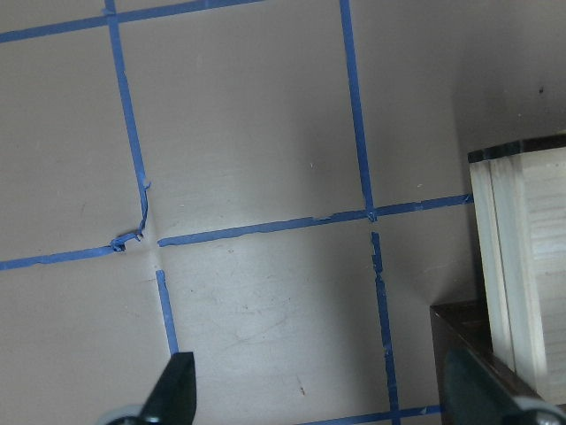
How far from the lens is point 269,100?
1.427ft

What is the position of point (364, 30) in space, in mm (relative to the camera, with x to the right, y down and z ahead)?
(83, -191, 427)

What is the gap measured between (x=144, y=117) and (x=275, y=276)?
0.223 m

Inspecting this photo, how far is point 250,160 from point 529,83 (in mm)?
306

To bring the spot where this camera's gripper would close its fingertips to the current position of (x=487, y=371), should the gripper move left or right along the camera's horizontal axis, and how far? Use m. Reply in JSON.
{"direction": "right", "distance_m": 0.051}

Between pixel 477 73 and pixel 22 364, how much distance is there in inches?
23.53

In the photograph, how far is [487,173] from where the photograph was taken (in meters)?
0.314

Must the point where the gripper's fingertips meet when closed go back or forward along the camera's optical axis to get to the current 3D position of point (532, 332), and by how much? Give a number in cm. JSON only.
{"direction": "forward", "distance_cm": 12.6}

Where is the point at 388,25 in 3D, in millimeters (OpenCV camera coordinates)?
(107, -196, 426)

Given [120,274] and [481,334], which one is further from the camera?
[120,274]

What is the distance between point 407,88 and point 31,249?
445 millimetres

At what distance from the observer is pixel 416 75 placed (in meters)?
0.432

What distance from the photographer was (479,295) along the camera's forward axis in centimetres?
45.7

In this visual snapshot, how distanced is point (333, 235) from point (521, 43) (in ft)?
0.921

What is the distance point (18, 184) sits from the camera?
44.5cm

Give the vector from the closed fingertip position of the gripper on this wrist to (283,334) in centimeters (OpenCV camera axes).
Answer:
(-1.5, 7.8, 30.4)

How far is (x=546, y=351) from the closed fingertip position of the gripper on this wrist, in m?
0.275

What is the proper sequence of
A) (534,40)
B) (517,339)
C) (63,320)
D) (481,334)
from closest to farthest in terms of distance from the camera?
1. (517,339)
2. (481,334)
3. (534,40)
4. (63,320)

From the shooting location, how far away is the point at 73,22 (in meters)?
0.426

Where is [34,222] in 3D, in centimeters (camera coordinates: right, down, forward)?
(-27.5, 0.9, 45.0)

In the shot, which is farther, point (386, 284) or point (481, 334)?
point (386, 284)

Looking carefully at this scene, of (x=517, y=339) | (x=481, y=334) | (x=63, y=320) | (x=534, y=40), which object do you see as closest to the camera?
(x=517, y=339)

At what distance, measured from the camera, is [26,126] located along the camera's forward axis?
0.438 metres

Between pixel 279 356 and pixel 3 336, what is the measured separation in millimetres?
315

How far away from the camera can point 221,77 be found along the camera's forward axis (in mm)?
432

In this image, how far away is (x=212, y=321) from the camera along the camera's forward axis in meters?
0.462
